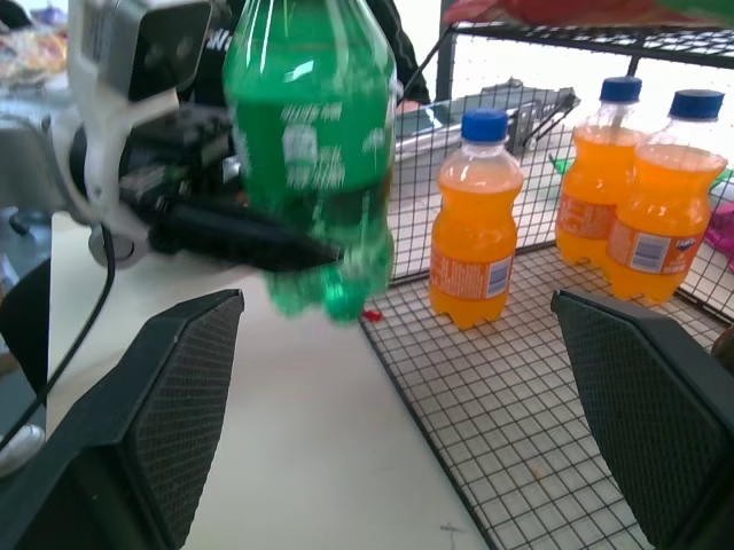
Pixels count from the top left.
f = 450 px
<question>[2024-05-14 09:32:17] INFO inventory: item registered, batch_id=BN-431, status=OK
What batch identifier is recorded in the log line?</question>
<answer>The batch identifier recorded in the log line is BN-431.</answer>
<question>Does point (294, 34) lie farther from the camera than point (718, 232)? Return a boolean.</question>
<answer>False</answer>
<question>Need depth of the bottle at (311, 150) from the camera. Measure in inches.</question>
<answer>6</answer>
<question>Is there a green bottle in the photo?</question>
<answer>Yes, there is a green bottle in the photo.</answer>
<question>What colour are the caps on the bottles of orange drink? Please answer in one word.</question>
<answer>Blue</answer>
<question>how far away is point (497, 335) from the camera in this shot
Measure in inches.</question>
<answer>13</answer>
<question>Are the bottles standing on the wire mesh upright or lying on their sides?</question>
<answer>The bottles standing on the wire mesh are upright.</answer>
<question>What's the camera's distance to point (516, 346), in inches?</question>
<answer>13</answer>
